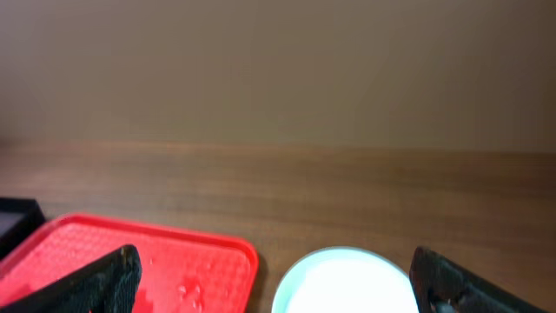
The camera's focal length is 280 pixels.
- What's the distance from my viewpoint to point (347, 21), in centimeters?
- 49.6 cm
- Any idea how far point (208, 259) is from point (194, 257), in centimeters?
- 2.5 cm
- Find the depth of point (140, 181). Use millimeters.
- 608 mm
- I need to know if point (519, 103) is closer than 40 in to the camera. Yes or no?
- yes
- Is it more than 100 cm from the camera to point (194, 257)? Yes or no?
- no
